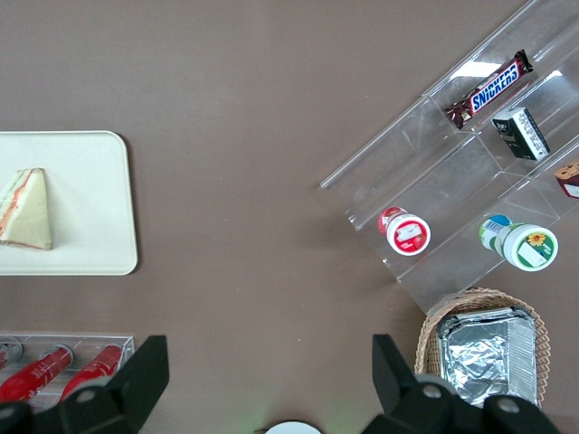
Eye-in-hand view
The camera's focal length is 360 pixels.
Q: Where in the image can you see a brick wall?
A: Not in the image
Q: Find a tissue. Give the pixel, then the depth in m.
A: Tissue not found
